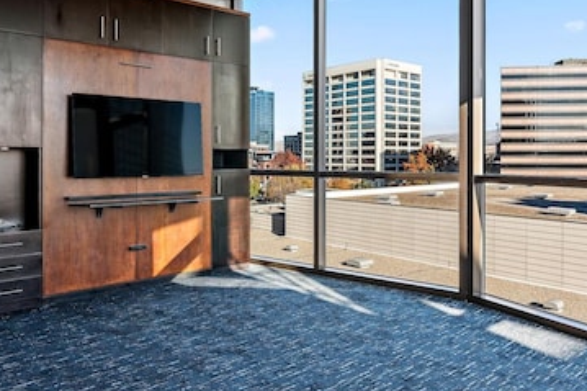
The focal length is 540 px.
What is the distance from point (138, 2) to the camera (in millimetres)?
4804

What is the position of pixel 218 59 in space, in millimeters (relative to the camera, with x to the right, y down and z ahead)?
(-790, -1423, 5523)

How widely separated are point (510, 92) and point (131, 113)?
3.22m

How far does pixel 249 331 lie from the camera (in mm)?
3805

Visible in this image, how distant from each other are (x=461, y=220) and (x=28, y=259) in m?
3.58

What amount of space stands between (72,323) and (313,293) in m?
2.01

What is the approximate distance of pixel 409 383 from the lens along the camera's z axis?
301 cm

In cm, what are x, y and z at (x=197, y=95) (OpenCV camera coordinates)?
(-98, -101, 535)

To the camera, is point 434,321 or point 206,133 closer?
point 434,321

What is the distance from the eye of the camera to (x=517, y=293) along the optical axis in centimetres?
447

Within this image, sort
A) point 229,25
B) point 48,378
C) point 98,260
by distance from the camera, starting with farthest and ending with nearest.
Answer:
point 229,25
point 98,260
point 48,378

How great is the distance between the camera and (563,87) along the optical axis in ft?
13.1

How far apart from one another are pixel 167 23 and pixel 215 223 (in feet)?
6.72

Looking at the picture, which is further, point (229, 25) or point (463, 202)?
point (229, 25)

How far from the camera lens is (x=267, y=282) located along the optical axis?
207 inches

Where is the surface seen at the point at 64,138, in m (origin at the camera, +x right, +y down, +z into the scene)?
(-1.93, -0.48, 4.42)

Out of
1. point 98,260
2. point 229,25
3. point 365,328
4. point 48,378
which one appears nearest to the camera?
point 48,378

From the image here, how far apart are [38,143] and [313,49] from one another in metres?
2.87

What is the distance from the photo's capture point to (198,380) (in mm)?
2990

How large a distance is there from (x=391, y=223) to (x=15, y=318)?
3.40 m

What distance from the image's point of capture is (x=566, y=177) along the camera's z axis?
3.95 m

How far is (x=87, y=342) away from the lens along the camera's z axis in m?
3.53
